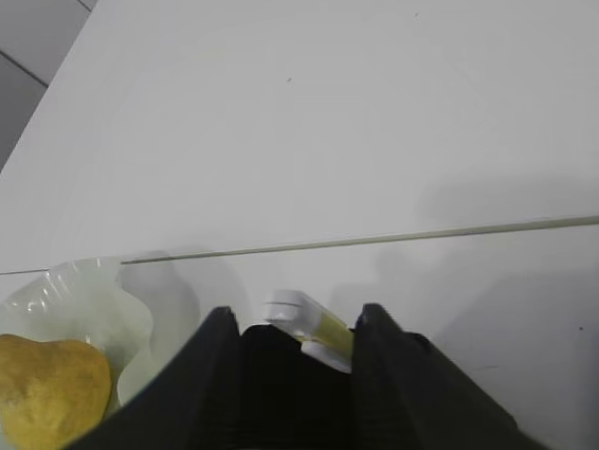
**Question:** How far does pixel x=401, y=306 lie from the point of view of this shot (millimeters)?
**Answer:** 285 millimeters

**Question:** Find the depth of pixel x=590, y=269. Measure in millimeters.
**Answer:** 238 millimeters

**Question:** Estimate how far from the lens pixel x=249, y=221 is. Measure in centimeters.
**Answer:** 39.5 centimeters

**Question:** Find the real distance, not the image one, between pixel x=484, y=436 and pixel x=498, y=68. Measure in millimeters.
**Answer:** 306 millimeters

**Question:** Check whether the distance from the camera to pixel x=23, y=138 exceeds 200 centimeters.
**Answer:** no

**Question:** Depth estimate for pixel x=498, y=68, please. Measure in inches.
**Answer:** 13.0 inches

